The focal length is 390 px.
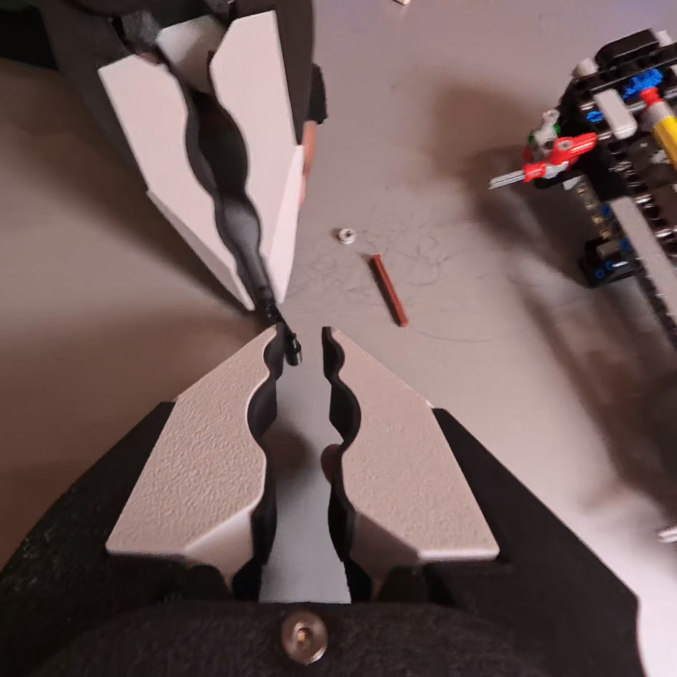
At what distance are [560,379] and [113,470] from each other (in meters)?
0.18

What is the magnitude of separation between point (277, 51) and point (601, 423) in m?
0.20

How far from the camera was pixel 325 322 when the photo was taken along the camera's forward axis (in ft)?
0.62

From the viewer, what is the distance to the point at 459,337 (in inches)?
7.50

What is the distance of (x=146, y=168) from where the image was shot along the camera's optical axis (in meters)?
0.15

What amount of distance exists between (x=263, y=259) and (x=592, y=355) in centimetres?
15.8

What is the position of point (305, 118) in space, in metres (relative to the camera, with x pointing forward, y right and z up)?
(0.148, -0.013, 0.080)

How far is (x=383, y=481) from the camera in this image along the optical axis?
2.92 inches

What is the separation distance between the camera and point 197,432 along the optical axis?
0.08 m

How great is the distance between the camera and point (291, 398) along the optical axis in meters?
0.17

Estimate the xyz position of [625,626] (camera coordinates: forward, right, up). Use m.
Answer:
(0.145, 0.106, -0.108)

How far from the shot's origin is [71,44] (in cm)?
13.5

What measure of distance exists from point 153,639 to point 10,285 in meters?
0.21

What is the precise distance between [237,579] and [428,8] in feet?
1.19

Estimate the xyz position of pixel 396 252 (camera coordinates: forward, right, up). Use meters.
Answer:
(0.207, 0.028, 0.043)

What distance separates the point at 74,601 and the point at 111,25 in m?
0.17

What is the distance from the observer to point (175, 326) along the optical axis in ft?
0.59

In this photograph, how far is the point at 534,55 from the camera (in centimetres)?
27.5
